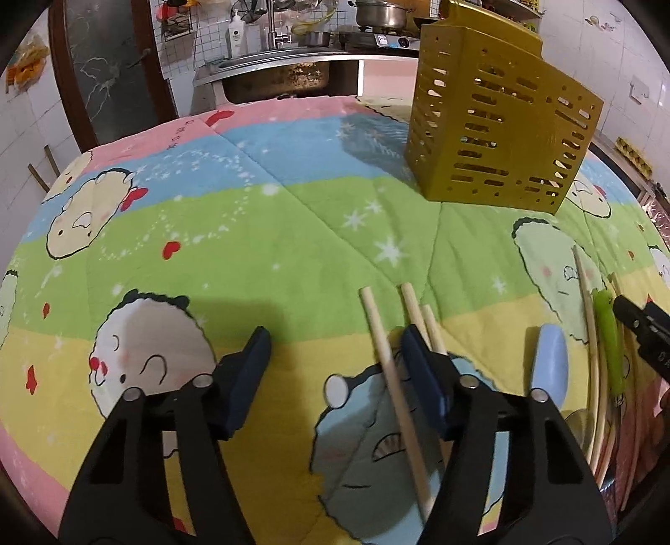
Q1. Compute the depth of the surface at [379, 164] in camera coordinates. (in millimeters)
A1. 200 millimeters

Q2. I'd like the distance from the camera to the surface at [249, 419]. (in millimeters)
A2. 95 millimeters

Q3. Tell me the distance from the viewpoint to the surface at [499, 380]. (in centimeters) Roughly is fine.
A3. 10 centimeters

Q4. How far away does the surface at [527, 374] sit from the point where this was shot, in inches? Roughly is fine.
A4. 4 inches

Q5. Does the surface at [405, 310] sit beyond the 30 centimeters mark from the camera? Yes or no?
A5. No

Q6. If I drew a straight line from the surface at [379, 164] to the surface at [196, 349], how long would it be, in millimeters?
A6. 187 millimeters

